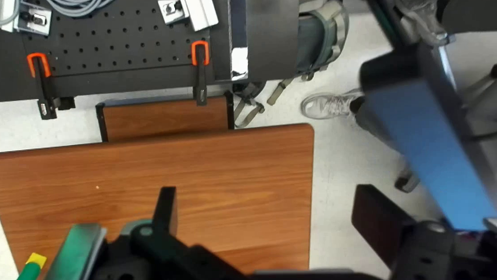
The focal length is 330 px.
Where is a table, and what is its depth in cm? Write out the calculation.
Pixel: (113, 173)
Edges: (2, 228), (311, 197)
Apparent size = √((311 - 2)² + (228 - 197)²) = 311 px
Physical size ≈ 58.3 cm
Depth = focal length × physical size / apparent size = 330 × 58.3 / 311 = 61.9 cm
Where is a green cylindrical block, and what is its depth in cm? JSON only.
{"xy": [26, 279], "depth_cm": 55.5}
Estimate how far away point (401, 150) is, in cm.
21.4
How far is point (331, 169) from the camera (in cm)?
147.8
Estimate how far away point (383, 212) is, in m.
0.14
